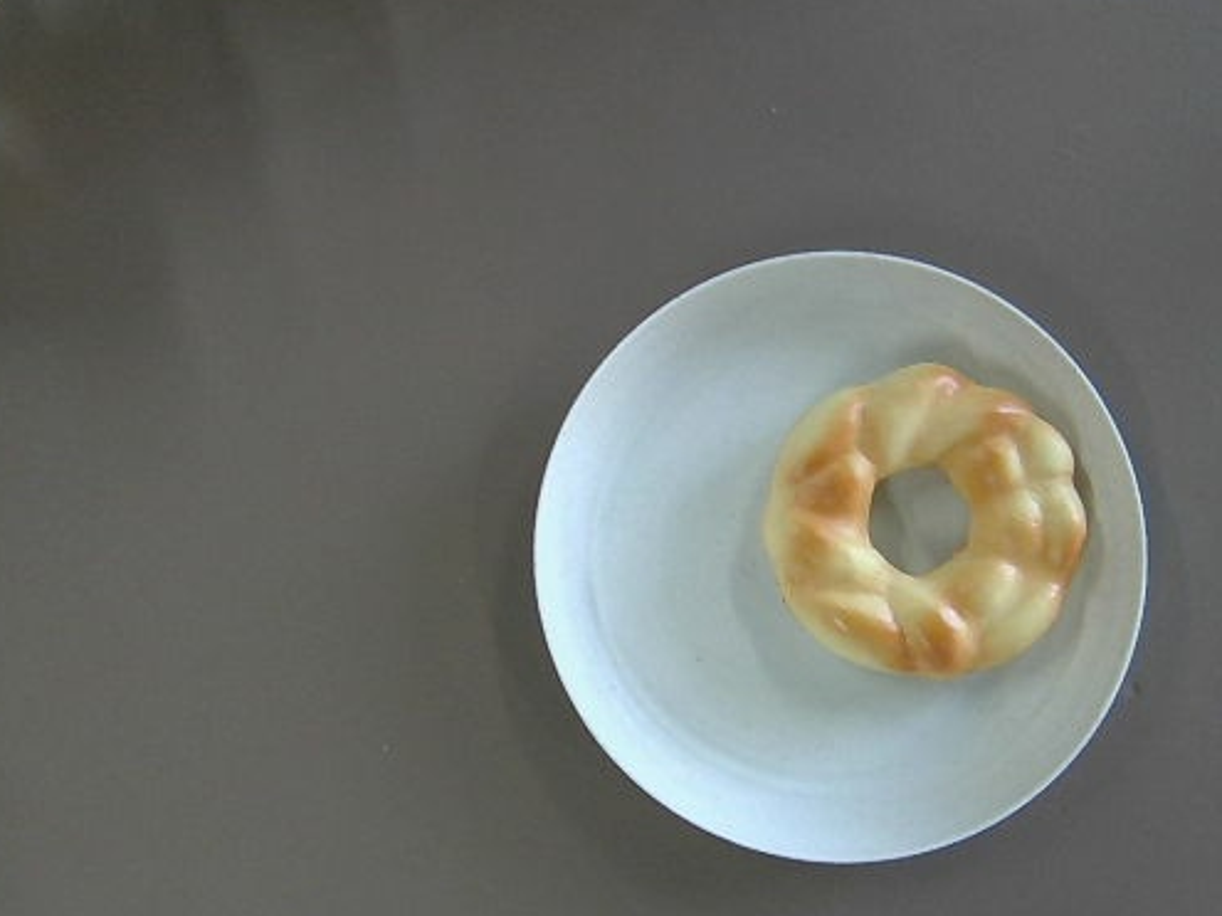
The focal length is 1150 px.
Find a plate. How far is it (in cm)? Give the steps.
Position in the image: (803, 756)
Edge pixels: (534, 556), (1144, 556)
Size in the image = 1144 − 534 = 610 px
True size ≈ 20.3 cm
Depth = focal length × true size ÷ size in the image = 1150 × 20.3 ÷ 610 = 38.3 cm
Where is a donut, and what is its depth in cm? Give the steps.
Position in the image: (968, 616)
Edge pixels: (776, 463), (1068, 583)
Size in the image = √((1068 − 776)² + (583 − 463)²) = 316 px
True size ≈ 10.4 cm
Depth = focal length × true size ÷ size in the image = 1150 × 10.4 ÷ 316 = 37.8 cm
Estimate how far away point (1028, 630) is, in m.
0.378
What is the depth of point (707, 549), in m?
0.400
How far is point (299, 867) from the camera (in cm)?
40.1
